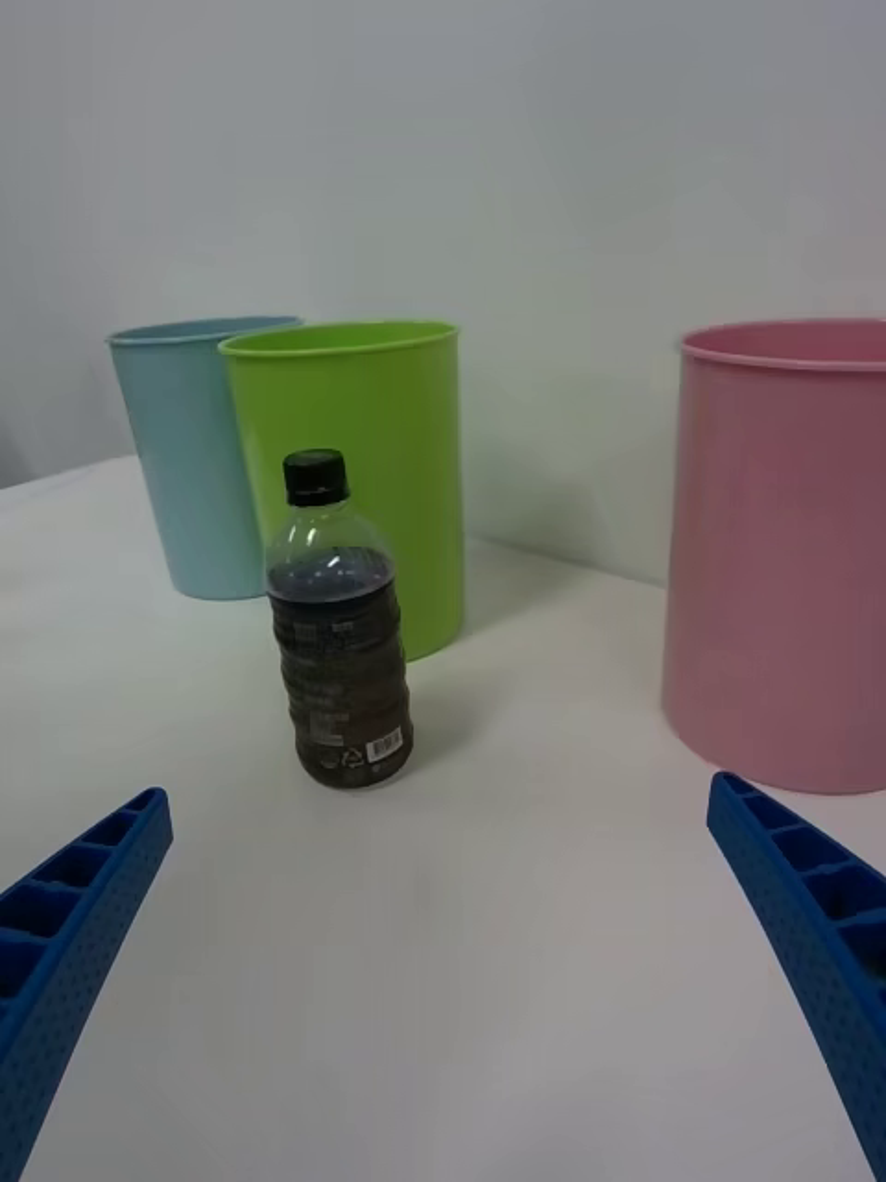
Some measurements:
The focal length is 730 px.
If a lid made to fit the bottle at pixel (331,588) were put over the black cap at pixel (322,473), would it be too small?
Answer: no
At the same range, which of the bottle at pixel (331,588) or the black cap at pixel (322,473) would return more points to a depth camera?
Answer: the bottle
